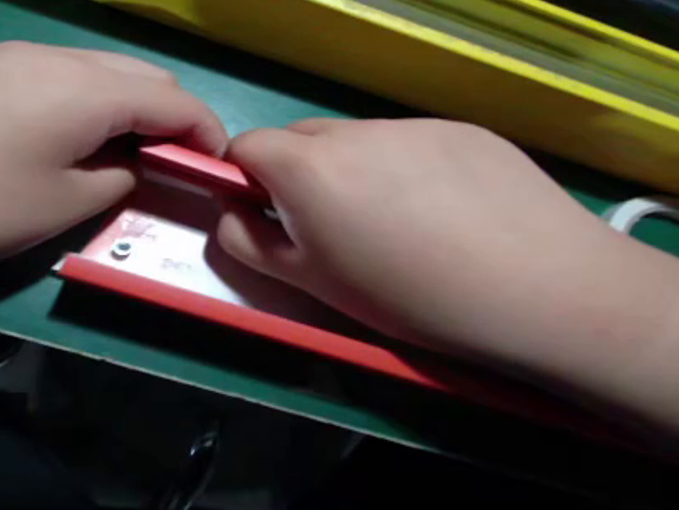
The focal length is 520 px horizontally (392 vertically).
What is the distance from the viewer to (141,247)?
0.19m

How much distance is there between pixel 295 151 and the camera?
0.493 feet

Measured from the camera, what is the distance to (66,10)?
0.617ft

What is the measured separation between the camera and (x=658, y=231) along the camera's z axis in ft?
1.12

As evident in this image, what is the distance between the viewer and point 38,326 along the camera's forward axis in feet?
0.57

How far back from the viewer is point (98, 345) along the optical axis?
182 mm

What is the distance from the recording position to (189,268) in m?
0.20

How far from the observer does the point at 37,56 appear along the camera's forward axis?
11.9cm
